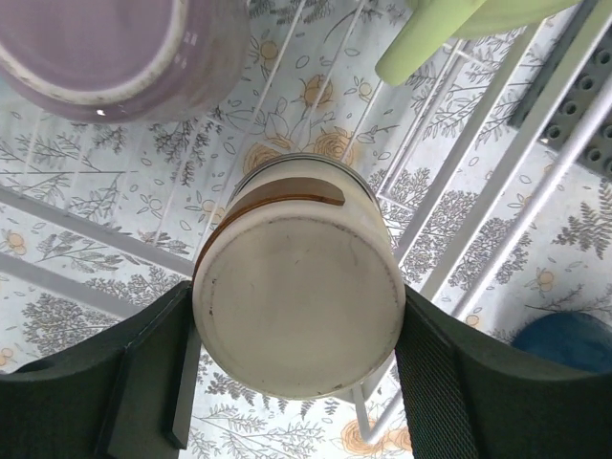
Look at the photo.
[INFO] point (168,162) vs point (334,386) nearer: point (334,386)
[INFO] closer: the cream mug at (299,287) or point (408,180): the cream mug at (299,287)
[INFO] the mauve mug at (89,47) depth from viewpoint: 13cm
[INFO] estimated 3D distance, the cream mug at (299,287) to the mauve mug at (89,47): 10cm
[INFO] line length point (55,55) to point (173,84): 4cm
